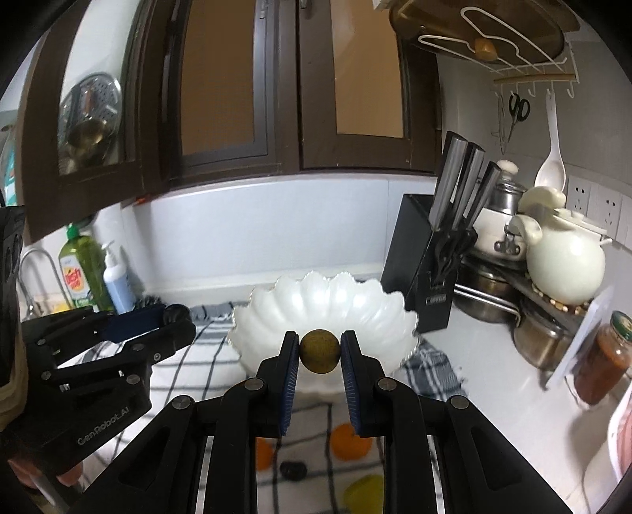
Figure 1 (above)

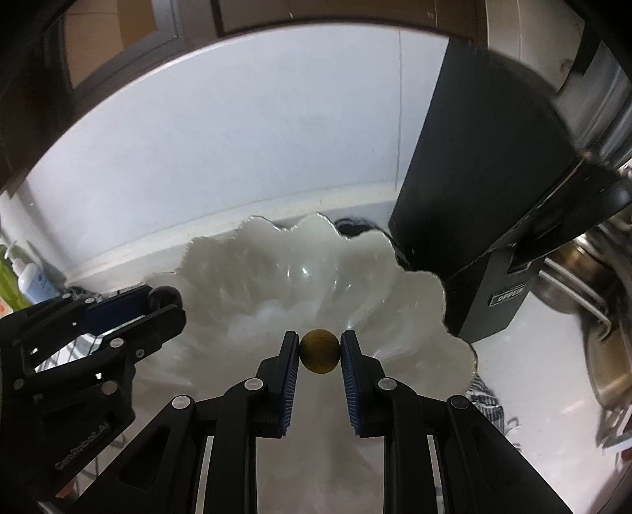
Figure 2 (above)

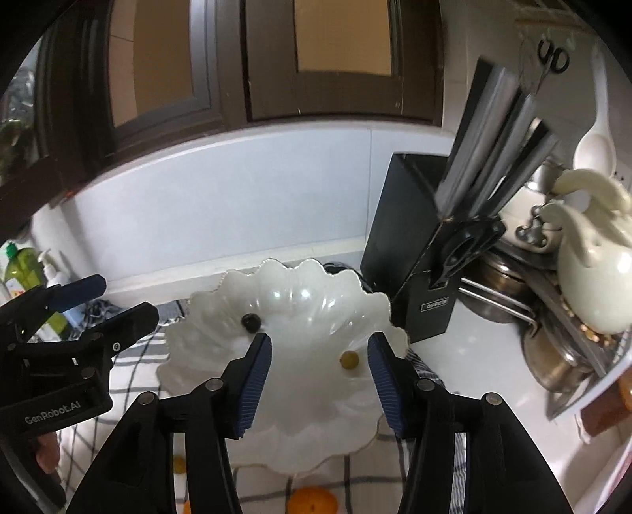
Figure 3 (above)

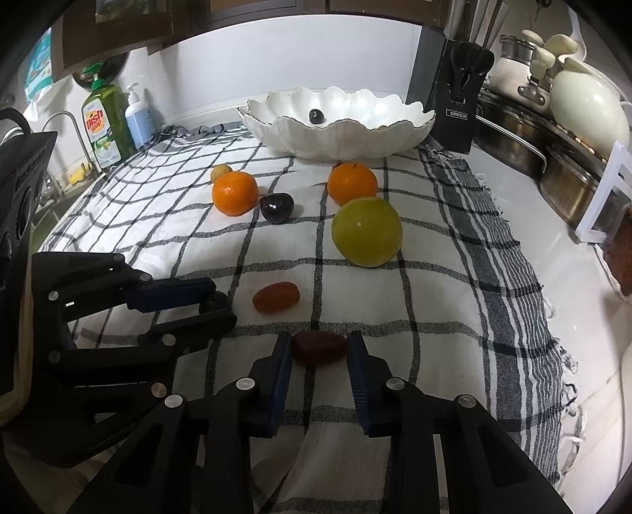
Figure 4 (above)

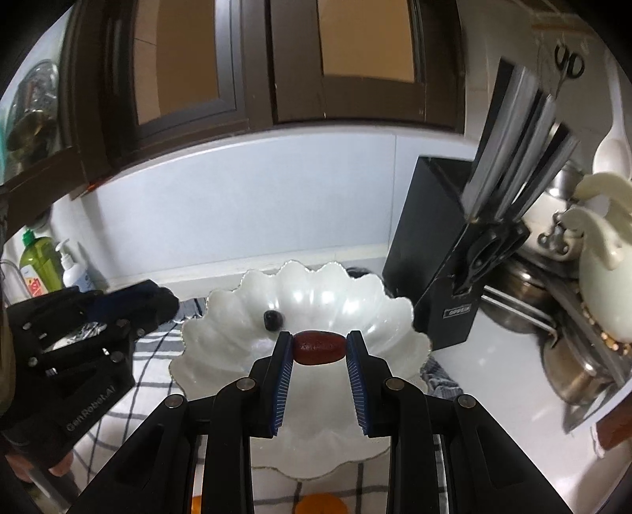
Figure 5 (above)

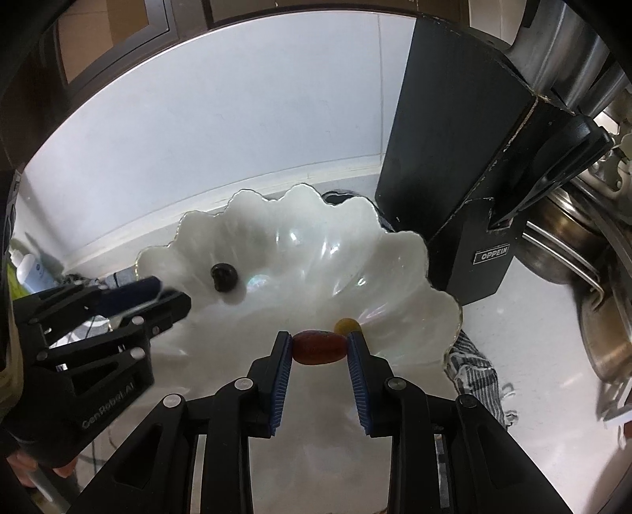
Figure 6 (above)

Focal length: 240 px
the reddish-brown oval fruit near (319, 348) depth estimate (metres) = 0.119
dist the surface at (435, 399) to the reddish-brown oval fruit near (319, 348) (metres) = 0.064
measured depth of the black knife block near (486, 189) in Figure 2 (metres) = 0.105
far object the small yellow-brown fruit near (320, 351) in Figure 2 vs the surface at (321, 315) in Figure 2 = surface at (321, 315) in Figure 2
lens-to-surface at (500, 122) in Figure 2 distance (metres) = 0.076
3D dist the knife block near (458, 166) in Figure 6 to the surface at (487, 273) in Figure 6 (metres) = 0.110
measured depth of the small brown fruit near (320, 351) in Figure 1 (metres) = 0.117
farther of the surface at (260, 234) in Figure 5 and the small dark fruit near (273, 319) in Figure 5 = surface at (260, 234) in Figure 5
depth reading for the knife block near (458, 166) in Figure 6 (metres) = 0.116
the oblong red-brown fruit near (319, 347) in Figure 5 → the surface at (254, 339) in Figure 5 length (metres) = 0.229
